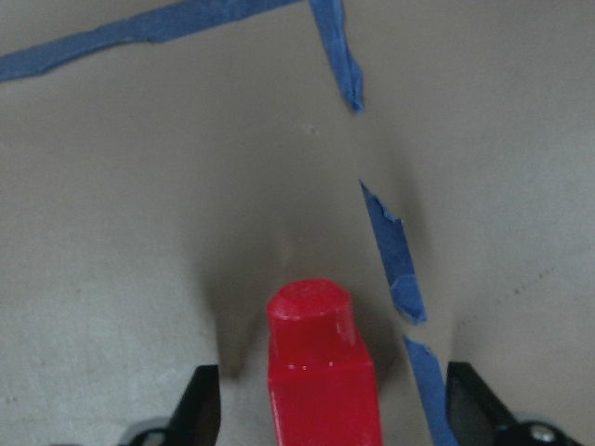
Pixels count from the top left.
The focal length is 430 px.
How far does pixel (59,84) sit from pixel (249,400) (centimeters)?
approximately 12.4 centimeters

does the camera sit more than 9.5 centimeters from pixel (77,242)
yes

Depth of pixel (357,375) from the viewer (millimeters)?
approximately 123 millimeters

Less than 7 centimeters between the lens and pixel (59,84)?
no

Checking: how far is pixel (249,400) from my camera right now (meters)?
approximately 0.156 meters

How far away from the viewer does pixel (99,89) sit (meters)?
approximately 0.135 meters

